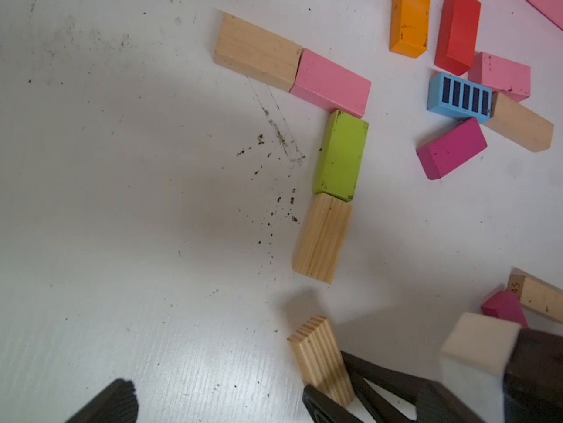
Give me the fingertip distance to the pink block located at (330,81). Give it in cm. 20.3 centimeters
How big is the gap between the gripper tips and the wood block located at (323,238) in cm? 13.3 centimeters
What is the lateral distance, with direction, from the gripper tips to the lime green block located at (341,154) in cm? right by 4.8 centimeters
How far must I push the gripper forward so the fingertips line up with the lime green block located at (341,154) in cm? 15.9 centimeters
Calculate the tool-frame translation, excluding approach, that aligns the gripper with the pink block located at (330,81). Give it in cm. right by 4.0 centimeters; up by 8.2 centimeters
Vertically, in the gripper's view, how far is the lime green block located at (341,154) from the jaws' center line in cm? up by 3.6 centimeters
